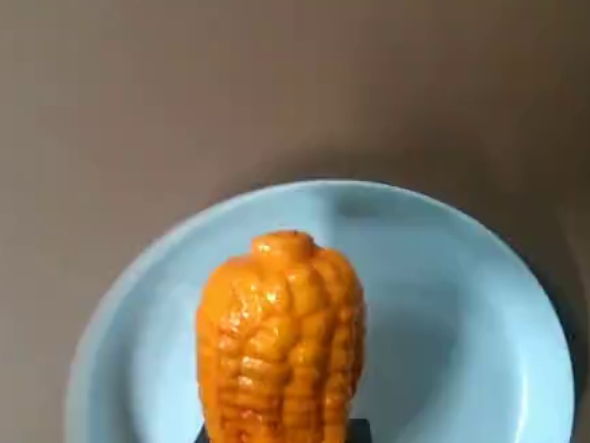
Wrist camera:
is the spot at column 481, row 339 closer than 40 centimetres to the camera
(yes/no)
yes
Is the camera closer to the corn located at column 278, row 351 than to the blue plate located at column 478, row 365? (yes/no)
yes
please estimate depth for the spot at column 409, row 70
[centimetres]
approximately 19.0 centimetres
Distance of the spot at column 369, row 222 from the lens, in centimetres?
approximately 18.9 centimetres
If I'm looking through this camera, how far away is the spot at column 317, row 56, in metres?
approximately 0.189 metres
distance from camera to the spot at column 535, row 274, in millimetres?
approximately 203 millimetres
